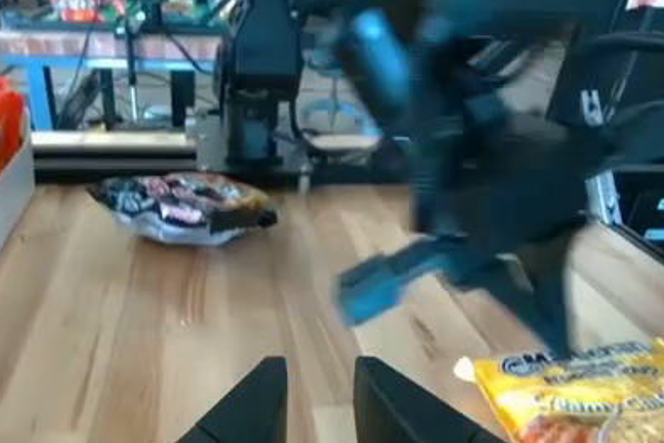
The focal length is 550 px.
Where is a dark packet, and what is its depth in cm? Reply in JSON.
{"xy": [183, 207], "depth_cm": 43.6}
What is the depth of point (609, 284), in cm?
46.1
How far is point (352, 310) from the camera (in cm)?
27.8
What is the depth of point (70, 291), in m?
0.413
